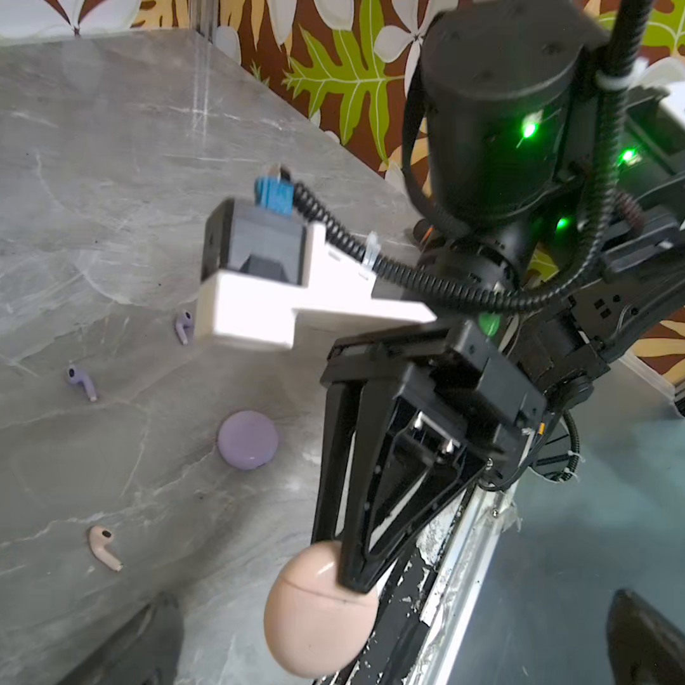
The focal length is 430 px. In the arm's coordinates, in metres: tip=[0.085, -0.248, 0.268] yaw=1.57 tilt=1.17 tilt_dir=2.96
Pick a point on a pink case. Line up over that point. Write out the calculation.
Pink case: pixel (315, 620)
Spot straight below the gripper: (291, 669)
Gap right in the picture ≈ 0.005 m
Gap up in the picture ≈ 0.014 m
Picture right, in the arm's axes = (cos(yaw), sin(yaw)) = (cos(1.57), sin(1.57)) = (0.001, 1.000)
Picture up, in the arm's axes = (-sin(yaw), cos(yaw)) = (-1.000, 0.001)
Move = gap right × picture right + gap up × picture up = 0.005 × (0.001, 1.000) + 0.014 × (-1.000, 0.001) = (-0.014, 0.005) m
Goal = tip + move = (0.085, -0.248) + (-0.014, 0.005) = (0.071, -0.243) m
Length of the move = √((-0.014)² + 0.005²) = 0.015 m
Lined up already (within 0.02 m)? 0.015 < 0.02, so yes
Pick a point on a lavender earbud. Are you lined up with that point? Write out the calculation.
Lavender earbud: pixel (84, 380)
Spot straight below the gripper: (291, 669)
Gap right in the picture ≈ -0.163 m
Gap up in the picture ≈ 0.196 m
Picture right, in the arm's axes = (cos(yaw), sin(yaw)) = (cos(1.57), sin(1.57)) = (0.001, 1.000)
Picture up, in the arm's axes = (-sin(yaw), cos(yaw)) = (-1.000, 0.001)
Move = gap right × picture right + gap up × picture up = -0.163 × (0.001, 1.000) + 0.196 × (-1.000, 0.001) = (-0.196, -0.163) m
Goal = tip + move = (0.085, -0.248) + (-0.196, -0.163) = (-0.111, -0.411) m
Length of the move = √((-0.196)² + (-0.163)²) = 0.255 m
Lined up (within 0.02 m)? 0.255 ≥ 0.02, so no
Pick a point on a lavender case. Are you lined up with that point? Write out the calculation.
Lavender case: pixel (248, 440)
Spot straight below the gripper: (291, 669)
Gap right in the picture ≈ -0.027 m
Gap up in the picture ≈ 0.166 m
Picture right, in the arm's axes = (cos(yaw), sin(yaw)) = (cos(1.57), sin(1.57)) = (0.001, 1.000)
Picture up, in the arm's axes = (-sin(yaw), cos(yaw)) = (-1.000, 0.001)
Move = gap right × picture right + gap up × picture up = -0.027 × (0.001, 1.000) + 0.166 × (-1.000, 0.001) = (-0.166, -0.027) m
Goal = tip + move = (0.085, -0.248) + (-0.166, -0.027) = (-0.081, -0.275) m
Length of the move = √((-0.166)² + (-0.027)²) = 0.168 m
Lined up (within 0.02 m)? 0.168 ≥ 0.02, so no
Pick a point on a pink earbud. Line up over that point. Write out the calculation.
Pink earbud: pixel (99, 549)
Spot straight below the gripper: (291, 669)
Gap right in the picture ≈ -0.108 m
Gap up in the picture ≈ 0.076 m
Picture right, in the arm's axes = (cos(yaw), sin(yaw)) = (cos(1.57), sin(1.57)) = (0.001, 1.000)
Picture up, in the arm's axes = (-sin(yaw), cos(yaw)) = (-1.000, 0.001)
Move = gap right × picture right + gap up × picture up = -0.108 × (0.001, 1.000) + 0.076 × (-1.000, 0.001) = (-0.076, -0.108) m
Goal = tip + move = (0.085, -0.248) + (-0.076, -0.108) = (0.009, -0.356) m
Length of the move = √((-0.076)² + (-0.108)²) = 0.132 m
Lined up already (within 0.02 m)? 0.132 ≥ 0.02, so no
